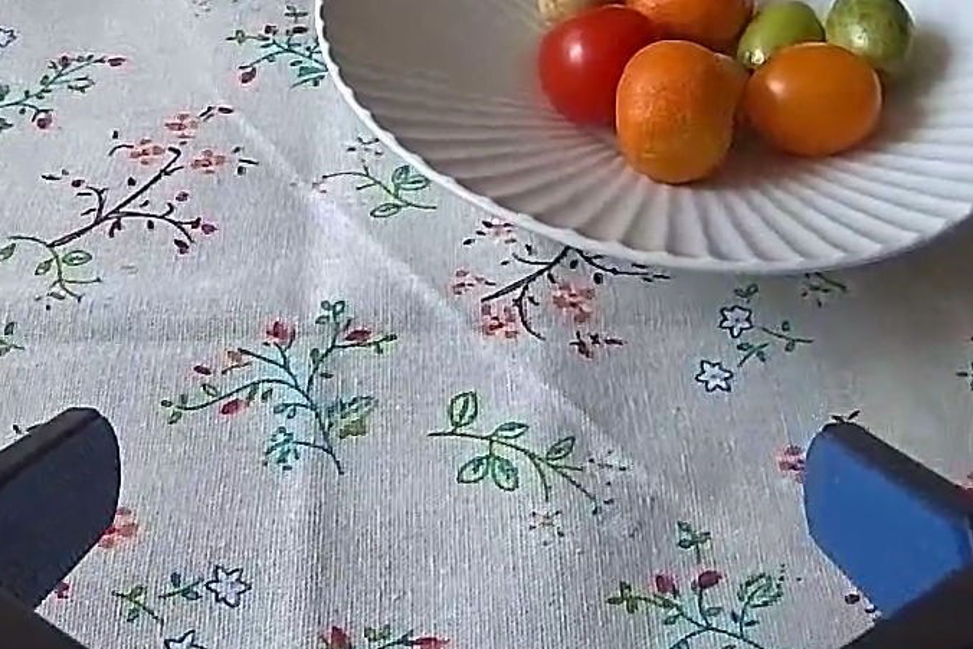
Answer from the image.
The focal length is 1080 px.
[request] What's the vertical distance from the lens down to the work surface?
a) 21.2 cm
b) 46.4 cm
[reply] a) 21.2 cm
